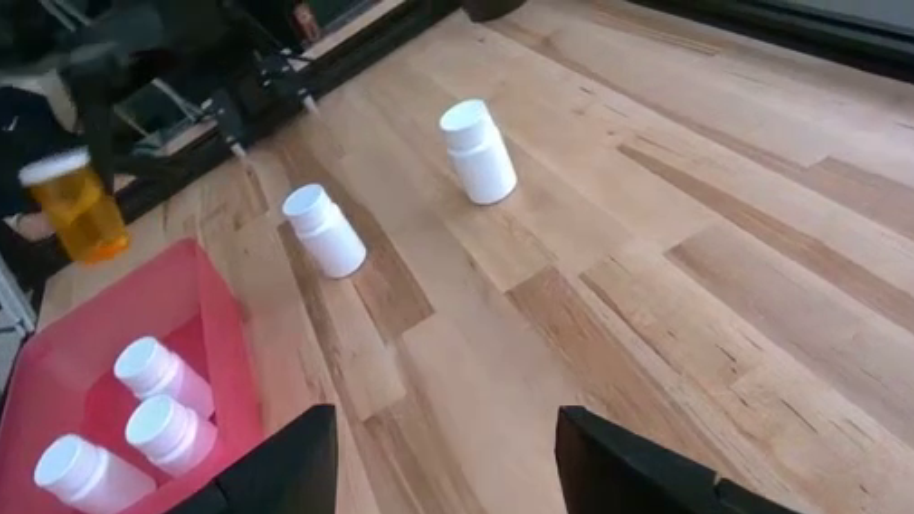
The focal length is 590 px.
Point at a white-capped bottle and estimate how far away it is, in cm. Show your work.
Location: (169, 433)
Edge pixels: (150, 462), (188, 409)
Size in the image = √((188 - 150)² + (462 - 409)²) = 65 px
True size ≈ 3.8 cm
Distance = focal length · true size / size in the image = 590 · 3.8 / 65 = 34.5 cm
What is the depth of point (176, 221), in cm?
70.2
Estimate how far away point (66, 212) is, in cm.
36.7
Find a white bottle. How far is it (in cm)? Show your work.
Location: (323, 228)
Edge pixels: (295, 190), (352, 271)
Size in the image = √((352 - 295)² + (271 - 190)²) = 99 px
True size ≈ 7.8 cm
Distance = focal length · true size / size in the image = 590 · 7.8 / 99 = 46.5 cm
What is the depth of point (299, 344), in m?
0.457
